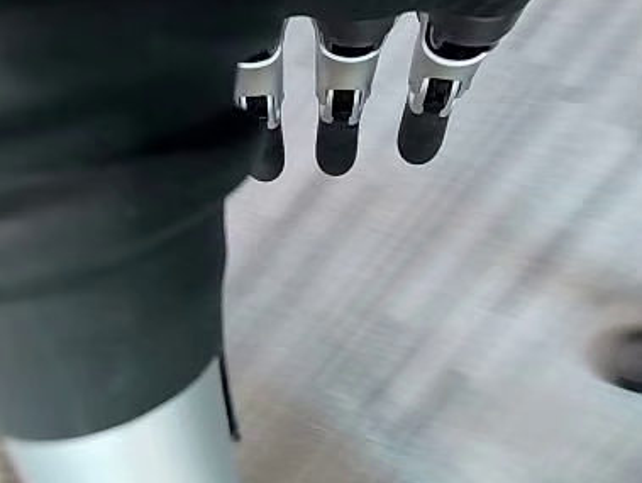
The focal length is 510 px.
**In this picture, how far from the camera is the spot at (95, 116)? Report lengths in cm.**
~4.8 centimeters.

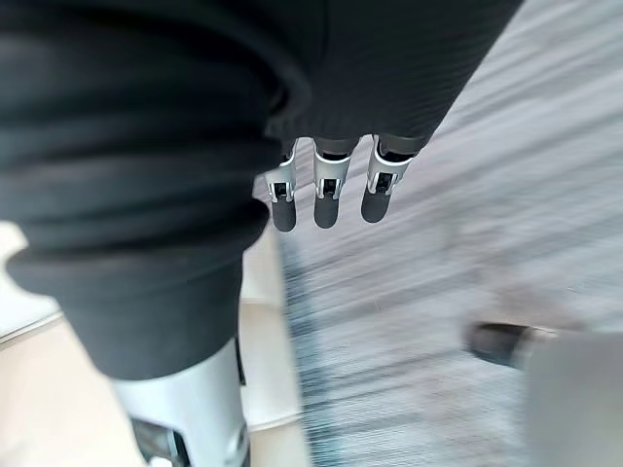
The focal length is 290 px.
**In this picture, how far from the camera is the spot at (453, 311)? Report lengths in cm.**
~52.3 centimeters.

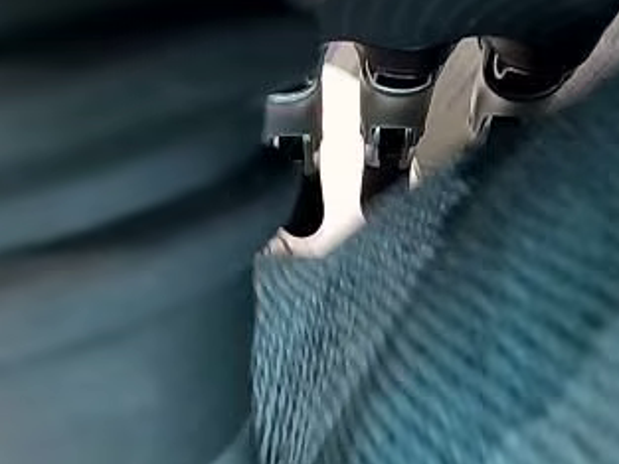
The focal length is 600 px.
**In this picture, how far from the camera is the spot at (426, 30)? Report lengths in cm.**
~9.0 centimeters.

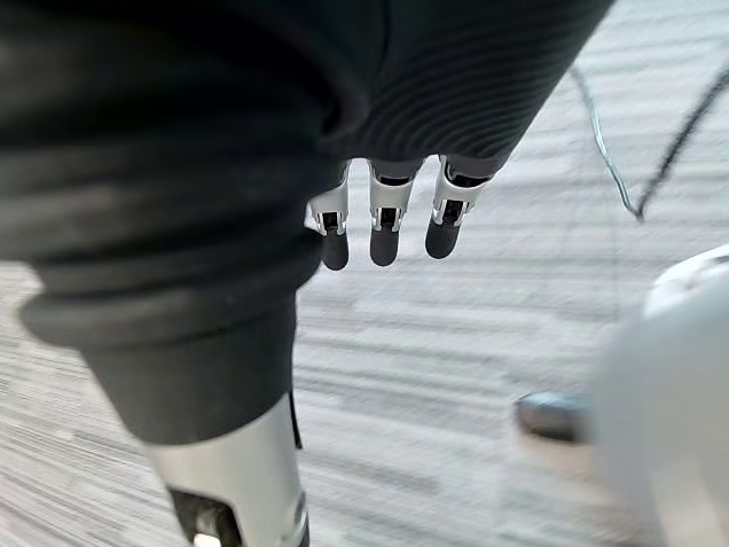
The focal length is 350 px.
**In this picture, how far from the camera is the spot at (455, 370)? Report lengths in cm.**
~55.0 centimeters.

